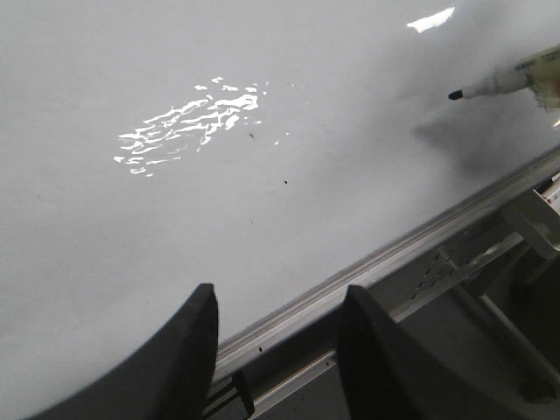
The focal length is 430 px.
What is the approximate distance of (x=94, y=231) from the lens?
0.696ft

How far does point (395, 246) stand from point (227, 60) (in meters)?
0.161

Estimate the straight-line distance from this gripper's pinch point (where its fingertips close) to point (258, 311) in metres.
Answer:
0.147

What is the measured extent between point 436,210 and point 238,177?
0.146 metres

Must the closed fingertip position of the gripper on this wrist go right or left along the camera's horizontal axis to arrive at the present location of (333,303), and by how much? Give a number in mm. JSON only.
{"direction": "right", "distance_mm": 34}

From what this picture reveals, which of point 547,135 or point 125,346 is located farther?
point 547,135

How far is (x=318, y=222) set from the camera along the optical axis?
0.865 ft

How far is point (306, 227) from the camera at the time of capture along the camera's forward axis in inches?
10.28

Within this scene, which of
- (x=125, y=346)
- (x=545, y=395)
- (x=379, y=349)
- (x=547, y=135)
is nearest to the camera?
(x=379, y=349)

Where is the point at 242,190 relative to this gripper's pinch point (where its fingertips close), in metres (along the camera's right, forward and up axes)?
(-0.021, 0.125, 0.034)

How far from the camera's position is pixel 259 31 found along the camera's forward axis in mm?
231

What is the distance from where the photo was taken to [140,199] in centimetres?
21.9

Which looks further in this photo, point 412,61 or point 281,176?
point 412,61

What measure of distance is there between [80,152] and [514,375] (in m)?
1.175

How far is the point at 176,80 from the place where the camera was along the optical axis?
0.219 metres

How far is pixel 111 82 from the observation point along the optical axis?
20.7cm

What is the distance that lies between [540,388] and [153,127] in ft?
3.795

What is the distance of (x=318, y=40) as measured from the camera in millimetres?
245

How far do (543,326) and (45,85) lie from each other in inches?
48.25

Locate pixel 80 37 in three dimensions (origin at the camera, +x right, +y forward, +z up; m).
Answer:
(-0.092, 0.199, 0.071)

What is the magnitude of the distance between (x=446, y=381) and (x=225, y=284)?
18.4cm

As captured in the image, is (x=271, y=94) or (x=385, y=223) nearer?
(x=271, y=94)

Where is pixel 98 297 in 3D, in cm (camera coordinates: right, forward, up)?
(-9.2, 21.8, -5.3)

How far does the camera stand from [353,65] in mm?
256

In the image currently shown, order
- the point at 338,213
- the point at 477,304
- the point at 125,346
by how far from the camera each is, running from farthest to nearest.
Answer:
1. the point at 477,304
2. the point at 338,213
3. the point at 125,346

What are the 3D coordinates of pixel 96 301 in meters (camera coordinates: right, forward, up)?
(-0.092, 0.218, -0.055)

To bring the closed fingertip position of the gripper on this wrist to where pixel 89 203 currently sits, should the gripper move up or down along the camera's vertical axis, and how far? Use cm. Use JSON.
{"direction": "up", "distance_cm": 2.8}
